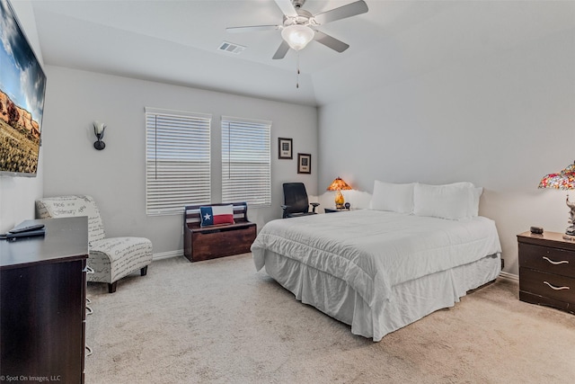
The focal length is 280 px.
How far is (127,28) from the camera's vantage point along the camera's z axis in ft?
10.6

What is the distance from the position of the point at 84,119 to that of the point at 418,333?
4.60 m

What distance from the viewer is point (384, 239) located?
2.36 metres

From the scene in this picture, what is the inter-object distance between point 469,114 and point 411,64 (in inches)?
41.3

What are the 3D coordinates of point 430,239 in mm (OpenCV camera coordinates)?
(1282, 426, 2533)

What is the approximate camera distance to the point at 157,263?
13.6 feet

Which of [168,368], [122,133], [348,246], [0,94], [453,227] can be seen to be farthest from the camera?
[122,133]

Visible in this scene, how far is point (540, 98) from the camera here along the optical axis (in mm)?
3074

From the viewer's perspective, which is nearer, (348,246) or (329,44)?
(348,246)

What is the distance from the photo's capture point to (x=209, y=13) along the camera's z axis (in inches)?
117

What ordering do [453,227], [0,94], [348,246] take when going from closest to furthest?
[0,94], [348,246], [453,227]

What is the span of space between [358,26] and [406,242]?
2.51 metres

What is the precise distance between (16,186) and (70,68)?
7.68 ft

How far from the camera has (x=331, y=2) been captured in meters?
2.79

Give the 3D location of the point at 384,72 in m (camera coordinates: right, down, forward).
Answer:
(1.47, -1.81, 4.30)

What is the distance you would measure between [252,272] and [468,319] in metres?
2.37

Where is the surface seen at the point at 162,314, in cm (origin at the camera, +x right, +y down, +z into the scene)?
(-114, 111, 258)

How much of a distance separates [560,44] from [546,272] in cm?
232

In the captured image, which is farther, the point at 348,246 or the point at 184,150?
the point at 184,150

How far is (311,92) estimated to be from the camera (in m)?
5.43

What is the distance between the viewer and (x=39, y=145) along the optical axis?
7.36 feet

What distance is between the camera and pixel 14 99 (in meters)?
1.57

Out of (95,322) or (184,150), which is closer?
(95,322)
